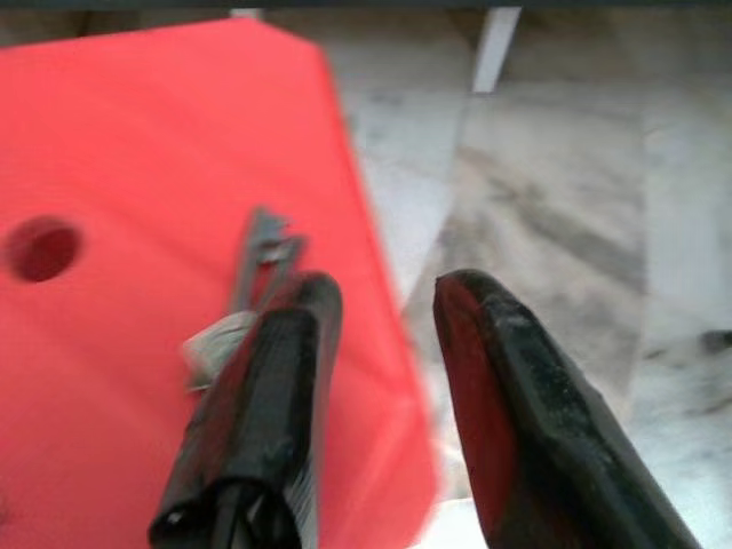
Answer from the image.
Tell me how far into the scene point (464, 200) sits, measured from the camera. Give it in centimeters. Approximately 76.2 centimeters
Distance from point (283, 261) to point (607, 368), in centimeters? Approximately 59.2 centimeters
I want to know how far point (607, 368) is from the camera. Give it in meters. Approximately 0.625 meters
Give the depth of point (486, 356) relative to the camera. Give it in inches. Approximately 2.7 inches
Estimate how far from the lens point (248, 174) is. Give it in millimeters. Approximately 206 millimeters
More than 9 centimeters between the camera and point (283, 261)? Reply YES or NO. YES
